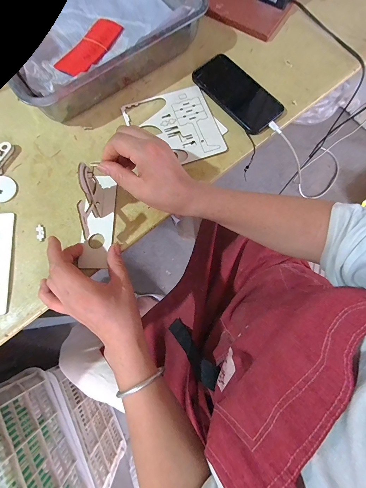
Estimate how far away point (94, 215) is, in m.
0.307
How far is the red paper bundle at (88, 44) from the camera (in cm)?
44.0
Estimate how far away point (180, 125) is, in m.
0.403
